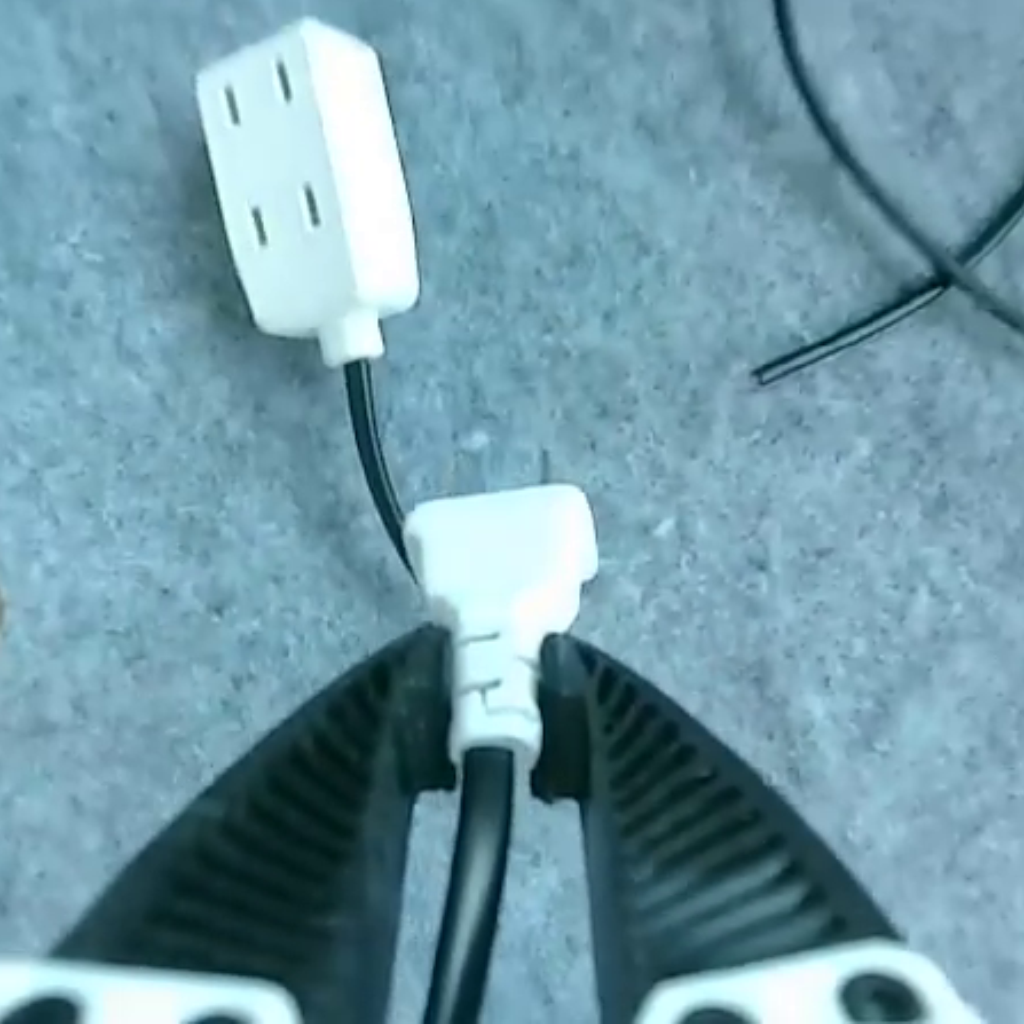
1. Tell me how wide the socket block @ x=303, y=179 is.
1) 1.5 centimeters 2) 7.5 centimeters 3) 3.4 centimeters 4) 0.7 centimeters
3
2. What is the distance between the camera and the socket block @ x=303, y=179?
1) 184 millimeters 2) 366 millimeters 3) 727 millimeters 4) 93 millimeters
1
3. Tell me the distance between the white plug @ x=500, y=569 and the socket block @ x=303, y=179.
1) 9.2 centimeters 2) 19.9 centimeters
1
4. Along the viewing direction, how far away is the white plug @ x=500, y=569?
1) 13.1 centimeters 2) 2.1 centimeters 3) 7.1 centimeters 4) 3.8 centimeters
1
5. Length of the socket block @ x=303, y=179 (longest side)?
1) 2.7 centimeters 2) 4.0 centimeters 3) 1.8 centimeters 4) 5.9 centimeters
4
